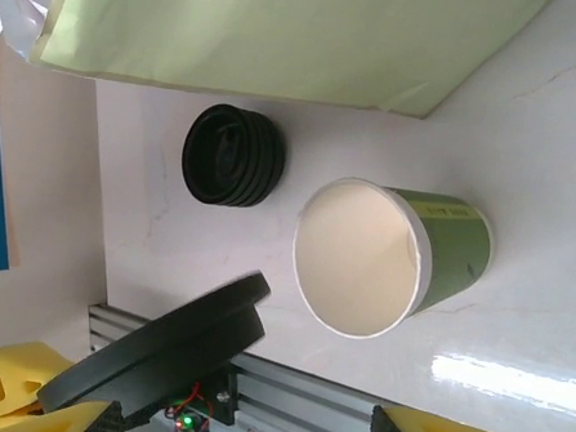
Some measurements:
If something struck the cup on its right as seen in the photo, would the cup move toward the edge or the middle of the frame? the middle
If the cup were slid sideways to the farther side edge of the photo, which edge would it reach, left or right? left
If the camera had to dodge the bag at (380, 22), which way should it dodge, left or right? left
